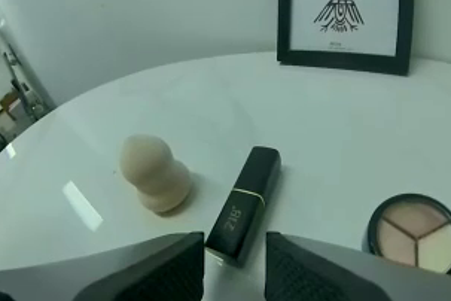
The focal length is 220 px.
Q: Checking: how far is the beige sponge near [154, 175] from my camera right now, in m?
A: 0.133 m
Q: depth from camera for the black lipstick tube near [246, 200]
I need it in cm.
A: 12.2 cm
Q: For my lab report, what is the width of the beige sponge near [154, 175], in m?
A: 0.032 m
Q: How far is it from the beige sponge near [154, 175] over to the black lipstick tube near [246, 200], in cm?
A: 5.8 cm
